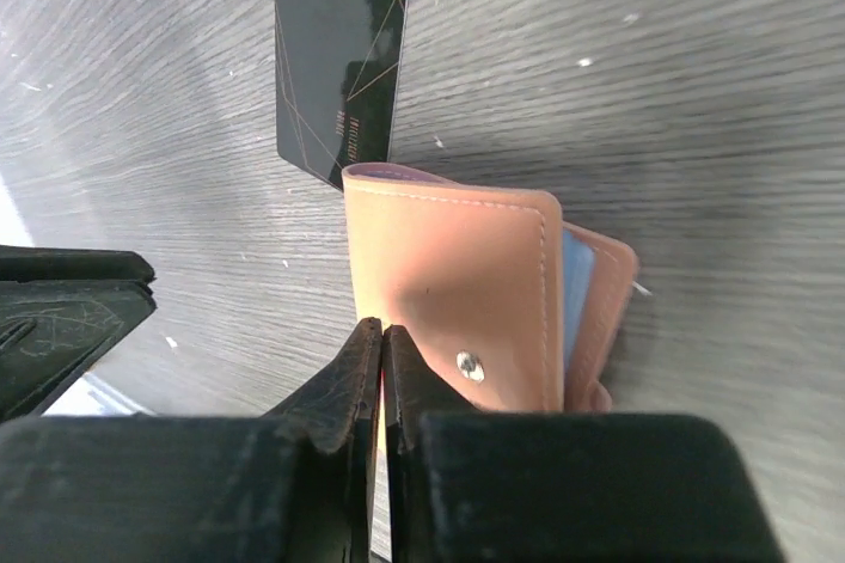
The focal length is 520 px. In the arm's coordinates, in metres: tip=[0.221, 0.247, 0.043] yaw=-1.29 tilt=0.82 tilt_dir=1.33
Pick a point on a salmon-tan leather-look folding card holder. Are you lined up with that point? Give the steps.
Salmon-tan leather-look folding card holder: pixel (453, 243)
Spot straight below the gripper: (442, 298)
Offset right in the picture ~ 0.018 m
Offset up in the picture ~ 0.033 m
Picture right, in the arm's axes = (cos(yaw), sin(yaw)) = (cos(-1.29), sin(-1.29)) = (0.277, -0.961)
Picture up, in the arm's axes = (-sin(yaw), cos(yaw)) = (0.961, 0.277)
Move = offset right * picture right + offset up * picture up = 0.018 * (0.277, -0.961) + 0.033 * (0.961, 0.277) = (0.037, -0.008) m
Target = tip + move = (0.221, 0.247) + (0.037, -0.008) = (0.258, 0.239) m
Length of the move = sqrt(0.037**2 + (-0.008)**2) = 0.038 m
Lined up (within 0.02 m)? 0.038 >= 0.02, so no
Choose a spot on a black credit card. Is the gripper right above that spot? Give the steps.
Black credit card: pixel (337, 24)
Spot straight below the gripper: (442, 298)
Offset right in the picture ~ -0.042 m
Offset up in the picture ~ 0.079 m
Picture right, in the arm's axes = (cos(yaw), sin(yaw)) = (cos(-1.29), sin(-1.29)) = (0.277, -0.961)
Picture up, in the arm's axes = (-sin(yaw), cos(yaw)) = (0.961, 0.277)
Move = offset right * picture right + offset up * picture up = -0.042 * (0.277, -0.961) + 0.079 * (0.961, 0.277) = (0.064, 0.062) m
Target = tip + move = (0.221, 0.247) + (0.064, 0.062) = (0.285, 0.309) m
Length of the move = sqrt(0.064**2 + 0.062**2) = 0.089 m
Lined up (within 0.02 m)? 0.089 >= 0.02, so no
